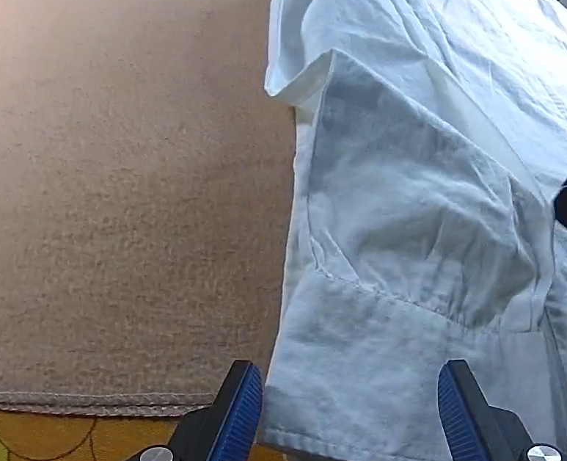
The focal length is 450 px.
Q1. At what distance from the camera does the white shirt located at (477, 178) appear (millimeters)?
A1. About 181 millimeters.

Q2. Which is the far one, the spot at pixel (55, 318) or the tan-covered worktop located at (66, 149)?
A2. The tan-covered worktop located at (66, 149), it's more distant.

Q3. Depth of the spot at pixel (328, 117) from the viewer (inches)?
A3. Approximately 7.0 inches.

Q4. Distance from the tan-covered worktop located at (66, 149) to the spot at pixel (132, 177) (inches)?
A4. Around 1.6 inches, point to point.

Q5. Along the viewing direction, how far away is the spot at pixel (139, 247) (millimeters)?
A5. Around 166 millimeters.

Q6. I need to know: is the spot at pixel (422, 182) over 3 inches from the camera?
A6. yes

